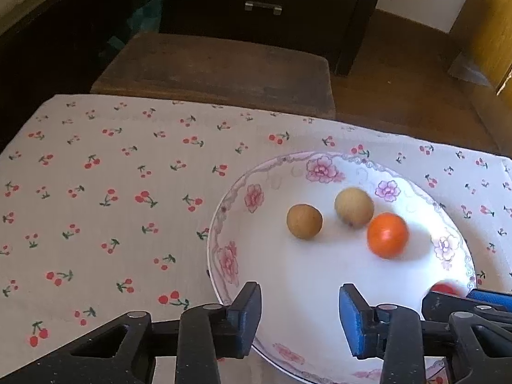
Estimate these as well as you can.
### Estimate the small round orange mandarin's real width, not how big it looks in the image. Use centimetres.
3.2

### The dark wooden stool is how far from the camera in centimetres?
37.8

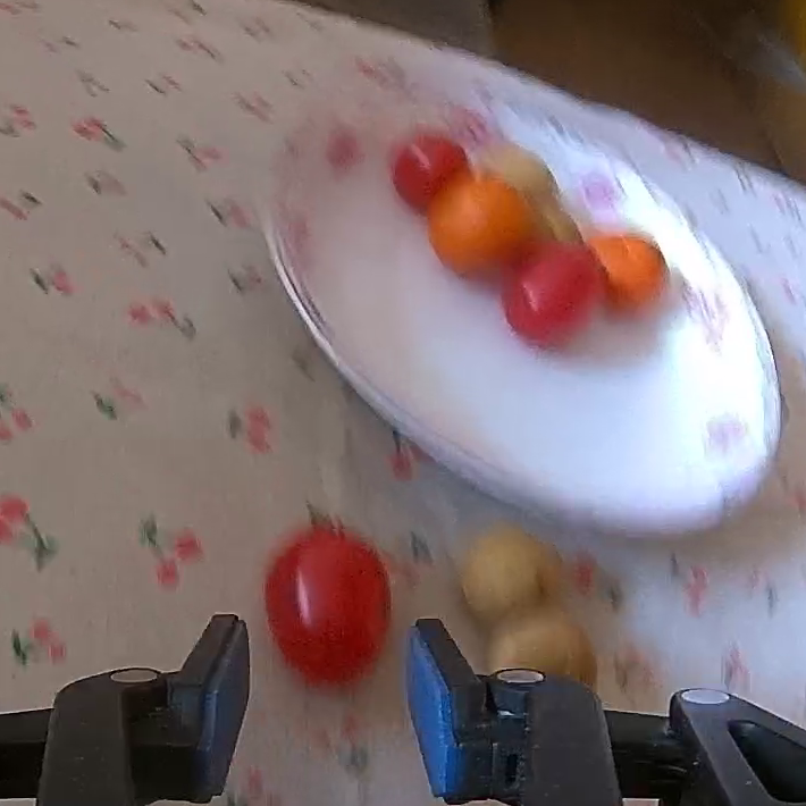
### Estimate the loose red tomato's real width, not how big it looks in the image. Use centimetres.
2.9

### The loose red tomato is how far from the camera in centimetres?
18.7

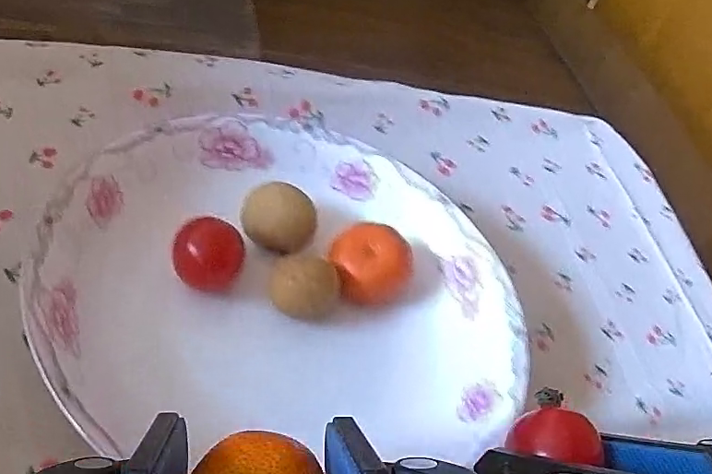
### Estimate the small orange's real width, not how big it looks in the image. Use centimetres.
3.2

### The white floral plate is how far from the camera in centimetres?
23.6

